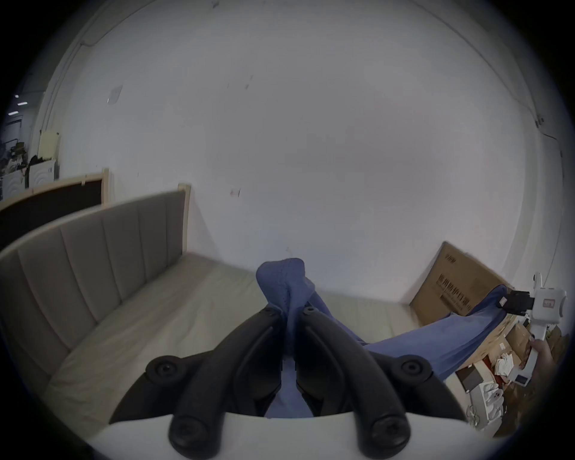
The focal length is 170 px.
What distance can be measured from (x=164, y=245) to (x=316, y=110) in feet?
3.072

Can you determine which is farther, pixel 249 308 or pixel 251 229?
pixel 251 229

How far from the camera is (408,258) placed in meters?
0.823

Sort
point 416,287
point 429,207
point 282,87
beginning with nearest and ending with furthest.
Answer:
1. point 282,87
2. point 429,207
3. point 416,287

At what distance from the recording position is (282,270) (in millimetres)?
117

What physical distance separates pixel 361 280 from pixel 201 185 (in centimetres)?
101.3

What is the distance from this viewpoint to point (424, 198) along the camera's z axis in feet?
2.338

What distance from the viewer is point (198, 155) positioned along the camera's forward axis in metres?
0.744

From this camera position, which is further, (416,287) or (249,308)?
(416,287)

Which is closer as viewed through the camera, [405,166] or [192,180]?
[405,166]

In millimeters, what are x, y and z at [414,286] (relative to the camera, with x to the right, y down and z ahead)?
(826, 363, 880)

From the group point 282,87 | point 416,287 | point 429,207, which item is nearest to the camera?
point 282,87

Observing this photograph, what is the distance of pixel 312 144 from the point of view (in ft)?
2.289

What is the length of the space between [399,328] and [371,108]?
1.119m

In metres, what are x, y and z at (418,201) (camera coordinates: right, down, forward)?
(0.689, -0.152, 0.723)

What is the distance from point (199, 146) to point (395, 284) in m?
1.356

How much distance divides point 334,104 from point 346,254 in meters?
0.742

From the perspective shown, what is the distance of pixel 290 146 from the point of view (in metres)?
0.708

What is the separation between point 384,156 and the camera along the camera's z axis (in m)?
0.678

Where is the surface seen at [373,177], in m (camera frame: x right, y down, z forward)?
(0.403, -0.250, 0.715)

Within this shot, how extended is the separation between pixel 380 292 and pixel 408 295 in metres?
0.247

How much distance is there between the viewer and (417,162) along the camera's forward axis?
2.174 feet

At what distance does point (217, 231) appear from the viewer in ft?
2.822
